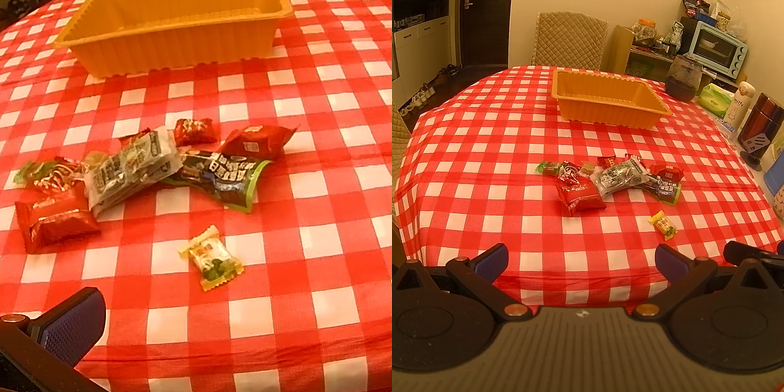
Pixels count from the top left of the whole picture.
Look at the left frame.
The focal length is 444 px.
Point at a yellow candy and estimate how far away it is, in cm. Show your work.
Location: (212, 258)
Opposite edges: (195, 237), (227, 282)
Size in pixels = √((227 − 195)² + (282 − 237)²) = 55 px
Actual size ≈ 4.1 cm
Depth = focal length × actual size / size in pixels = 444 × 4.1 / 55 = 33.1 cm
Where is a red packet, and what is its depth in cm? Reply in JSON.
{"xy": [55, 217], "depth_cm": 32.9}
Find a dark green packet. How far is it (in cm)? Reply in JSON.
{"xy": [226, 176], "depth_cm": 35.2}
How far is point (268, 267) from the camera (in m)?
0.31
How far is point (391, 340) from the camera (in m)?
0.26
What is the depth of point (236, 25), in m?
0.46
